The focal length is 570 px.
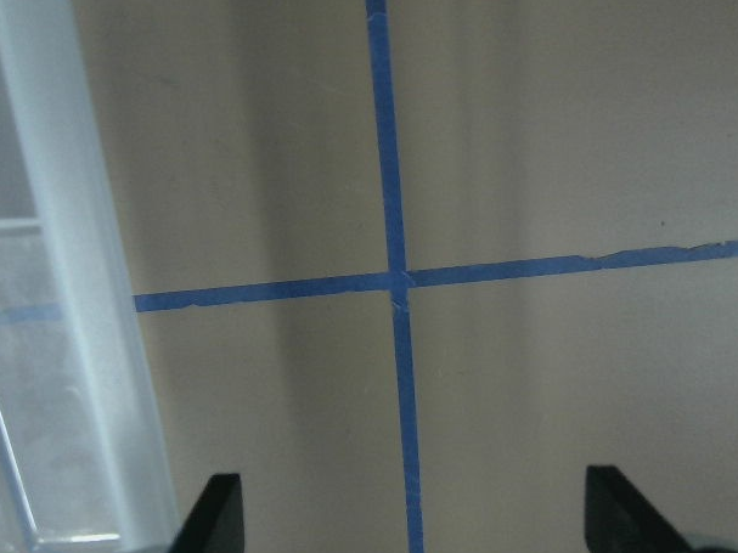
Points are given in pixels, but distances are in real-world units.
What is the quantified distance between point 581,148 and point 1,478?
0.39 m

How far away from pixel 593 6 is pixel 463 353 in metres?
0.19

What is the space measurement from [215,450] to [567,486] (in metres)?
0.22

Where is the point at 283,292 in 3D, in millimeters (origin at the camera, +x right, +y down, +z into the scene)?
(-47, 9, 315)

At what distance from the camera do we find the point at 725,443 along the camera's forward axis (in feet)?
1.17

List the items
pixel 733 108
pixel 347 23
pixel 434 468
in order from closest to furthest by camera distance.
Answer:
pixel 347 23, pixel 733 108, pixel 434 468

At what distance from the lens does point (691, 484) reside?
1.194ft

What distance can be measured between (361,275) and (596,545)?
0.650 ft

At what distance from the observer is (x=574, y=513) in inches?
14.40

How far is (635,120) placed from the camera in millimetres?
298

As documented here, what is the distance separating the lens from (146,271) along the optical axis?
30.8 cm

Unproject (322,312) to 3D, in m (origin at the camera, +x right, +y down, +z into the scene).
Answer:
(-0.026, 0.021, 0.319)

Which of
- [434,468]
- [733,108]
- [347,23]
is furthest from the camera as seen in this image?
[434,468]

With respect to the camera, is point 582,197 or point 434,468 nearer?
point 582,197

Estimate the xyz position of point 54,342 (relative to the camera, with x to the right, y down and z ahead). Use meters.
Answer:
(-0.176, 0.037, 0.316)

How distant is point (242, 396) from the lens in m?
0.33

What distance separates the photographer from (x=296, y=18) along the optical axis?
27.7 cm

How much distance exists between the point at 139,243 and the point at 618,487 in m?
0.26

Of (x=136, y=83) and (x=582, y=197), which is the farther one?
(x=582, y=197)

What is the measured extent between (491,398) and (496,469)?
5.0 cm

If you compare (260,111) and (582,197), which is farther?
(582,197)

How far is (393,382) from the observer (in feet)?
1.09

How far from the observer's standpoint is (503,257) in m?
0.32
